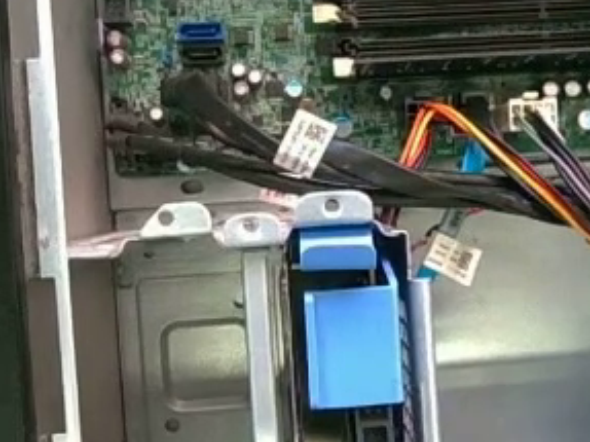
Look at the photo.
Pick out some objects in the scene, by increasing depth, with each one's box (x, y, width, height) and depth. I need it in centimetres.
1. blue plastic latch: [298, 224, 78, 47], 17.8 cm
2. blue plastic latch: [304, 261, 101, 148], 18.0 cm

